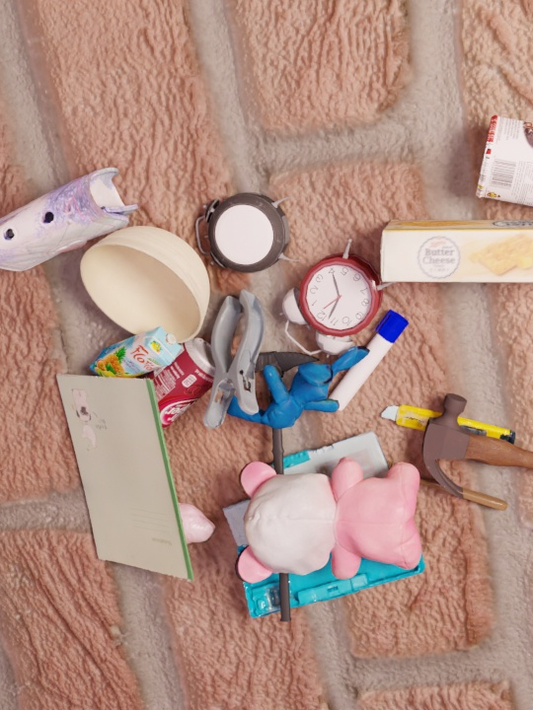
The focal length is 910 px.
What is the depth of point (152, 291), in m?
0.997
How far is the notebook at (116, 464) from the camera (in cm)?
110.4
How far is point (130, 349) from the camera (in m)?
1.045
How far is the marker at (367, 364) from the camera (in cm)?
106.5
